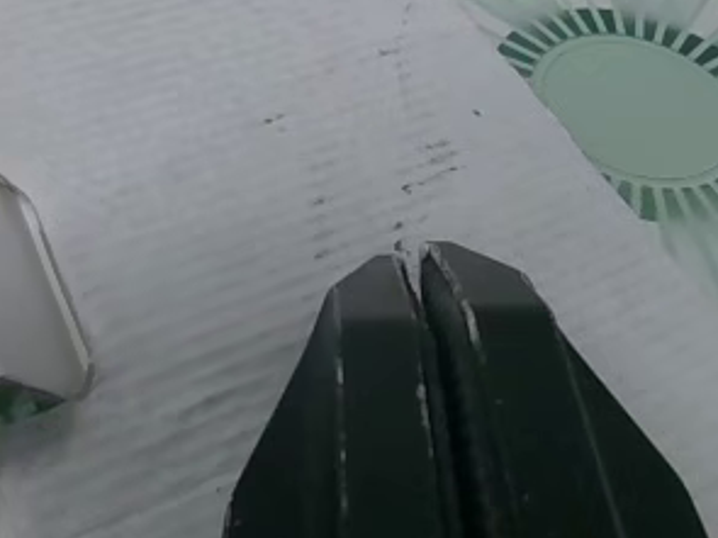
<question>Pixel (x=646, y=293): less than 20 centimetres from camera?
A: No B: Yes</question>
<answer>B</answer>
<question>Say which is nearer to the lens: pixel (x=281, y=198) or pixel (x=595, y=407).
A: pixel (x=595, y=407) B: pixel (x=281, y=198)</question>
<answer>A</answer>
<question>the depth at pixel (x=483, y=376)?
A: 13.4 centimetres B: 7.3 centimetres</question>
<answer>B</answer>
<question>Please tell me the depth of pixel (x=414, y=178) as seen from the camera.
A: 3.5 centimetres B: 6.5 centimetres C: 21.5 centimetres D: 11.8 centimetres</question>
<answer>D</answer>
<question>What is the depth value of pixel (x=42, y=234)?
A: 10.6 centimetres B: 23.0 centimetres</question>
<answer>A</answer>
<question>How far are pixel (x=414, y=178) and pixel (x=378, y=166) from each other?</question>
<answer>0.5 centimetres</answer>
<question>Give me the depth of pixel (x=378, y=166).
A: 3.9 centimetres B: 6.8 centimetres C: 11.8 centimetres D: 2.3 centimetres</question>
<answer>C</answer>
